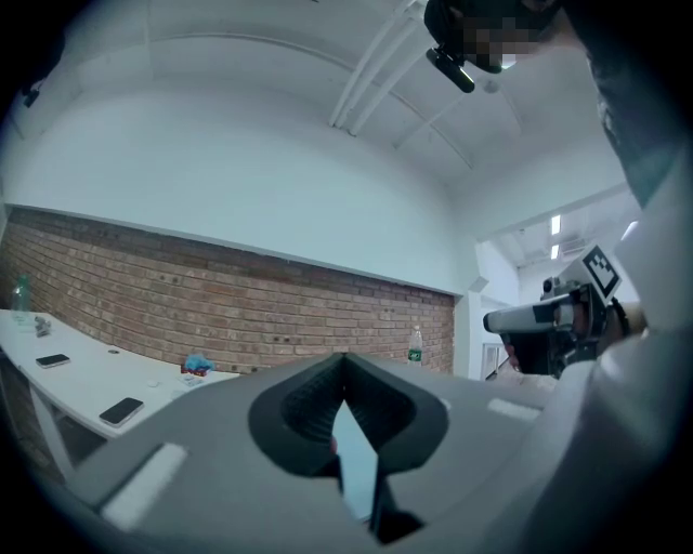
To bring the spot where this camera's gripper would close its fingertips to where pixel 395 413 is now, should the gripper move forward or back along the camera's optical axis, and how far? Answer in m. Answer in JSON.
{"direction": "back", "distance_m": 0.049}

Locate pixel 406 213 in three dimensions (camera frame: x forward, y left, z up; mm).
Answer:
(1341, -545, 565)

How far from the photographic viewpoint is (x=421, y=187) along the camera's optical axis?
5.265 ft

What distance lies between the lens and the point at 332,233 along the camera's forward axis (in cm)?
95.4

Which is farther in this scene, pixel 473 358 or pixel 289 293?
pixel 473 358

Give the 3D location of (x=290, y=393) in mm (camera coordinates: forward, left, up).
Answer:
(61, 24, -51)

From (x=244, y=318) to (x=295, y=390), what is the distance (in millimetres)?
880

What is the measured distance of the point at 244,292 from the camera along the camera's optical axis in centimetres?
78.8

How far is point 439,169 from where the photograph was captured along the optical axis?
1814 millimetres

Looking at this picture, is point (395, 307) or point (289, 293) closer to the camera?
point (289, 293)

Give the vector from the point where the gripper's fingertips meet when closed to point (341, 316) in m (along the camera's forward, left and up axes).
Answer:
(0.920, 0.030, -0.201)

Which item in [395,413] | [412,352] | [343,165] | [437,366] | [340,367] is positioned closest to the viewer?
[395,413]

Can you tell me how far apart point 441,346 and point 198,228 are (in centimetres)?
212.8

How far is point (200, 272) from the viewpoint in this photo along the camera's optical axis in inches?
27.22

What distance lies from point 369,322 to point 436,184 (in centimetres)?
204.2

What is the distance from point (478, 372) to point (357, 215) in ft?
7.242

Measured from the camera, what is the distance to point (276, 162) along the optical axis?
0.853 m

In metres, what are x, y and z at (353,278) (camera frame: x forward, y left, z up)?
(1.122, -0.058, -0.010)

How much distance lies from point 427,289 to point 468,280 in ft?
2.167

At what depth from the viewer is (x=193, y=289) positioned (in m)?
0.660

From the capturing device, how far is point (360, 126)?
117.4 centimetres

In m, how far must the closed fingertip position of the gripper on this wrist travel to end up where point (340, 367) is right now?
0.016

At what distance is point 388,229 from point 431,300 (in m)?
0.856

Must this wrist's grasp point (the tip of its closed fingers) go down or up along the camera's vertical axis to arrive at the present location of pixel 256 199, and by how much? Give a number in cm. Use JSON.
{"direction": "up", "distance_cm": 47.3}

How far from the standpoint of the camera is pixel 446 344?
59.81 inches

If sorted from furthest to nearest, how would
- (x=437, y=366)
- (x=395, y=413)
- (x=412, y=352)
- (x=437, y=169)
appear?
(x=437, y=169)
(x=437, y=366)
(x=412, y=352)
(x=395, y=413)

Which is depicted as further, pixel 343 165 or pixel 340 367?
pixel 343 165
